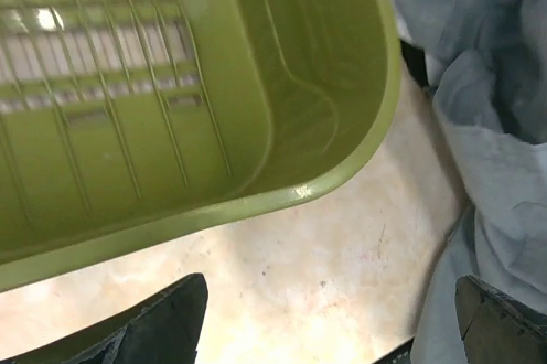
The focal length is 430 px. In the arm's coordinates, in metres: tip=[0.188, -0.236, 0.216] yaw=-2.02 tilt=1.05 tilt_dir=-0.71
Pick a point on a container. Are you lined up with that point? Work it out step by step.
Container: at (154, 104)
Where the gripper would land if it went straight down: (225, 285)
Gap right in the picture ≈ -0.058 m
Gap up in the picture ≈ 0.124 m
Picture right, in the arm's axes = (cos(yaw), sin(yaw)) = (cos(-2.02), sin(-2.02)) = (-0.434, -0.901)
Picture up, in the arm's axes = (-sin(yaw), cos(yaw)) = (0.901, -0.434)
Move = gap right × picture right + gap up × picture up = -0.058 × (-0.434, -0.901) + 0.124 × (0.901, -0.434) = (0.137, -0.002) m
Goal = tip + move = (0.188, -0.236) + (0.137, -0.002) = (0.325, -0.238) m
Distance to move = √(0.137² + (-0.002)²) = 0.137 m
Lined up (within 0.02 m)? 0.137 ≥ 0.02, so no
